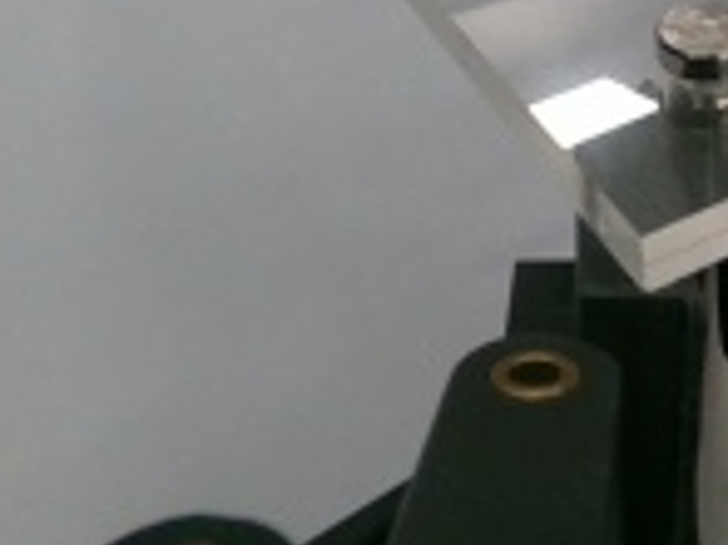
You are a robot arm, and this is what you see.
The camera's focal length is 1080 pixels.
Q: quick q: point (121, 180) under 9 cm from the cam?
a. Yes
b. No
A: b.
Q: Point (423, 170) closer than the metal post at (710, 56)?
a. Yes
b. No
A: b.
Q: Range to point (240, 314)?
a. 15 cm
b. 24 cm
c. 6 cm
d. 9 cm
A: a.
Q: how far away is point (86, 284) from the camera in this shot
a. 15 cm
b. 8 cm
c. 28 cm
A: a.
